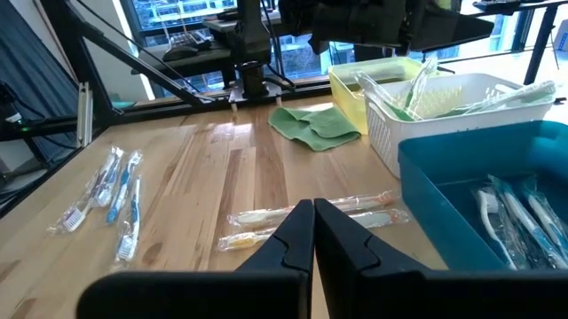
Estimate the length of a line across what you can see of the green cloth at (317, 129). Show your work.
Physical size ≈ 15.0 cm
Edges: (276, 129), (356, 129)
Apparent size = 356 - 276 = 80 px
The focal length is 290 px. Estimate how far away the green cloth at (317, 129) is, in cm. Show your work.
Distance from the camera = focal length · physical size / apparent size = 290 · 15.0 / 80 = 54.4 cm
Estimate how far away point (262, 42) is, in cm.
60.8
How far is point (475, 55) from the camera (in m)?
3.640
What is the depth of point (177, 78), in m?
0.940
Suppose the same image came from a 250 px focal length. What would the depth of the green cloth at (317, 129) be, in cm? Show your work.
Distance from the camera = focal length · physical size / apparent size = 250 · 15.0 / 80 = 46.9 cm
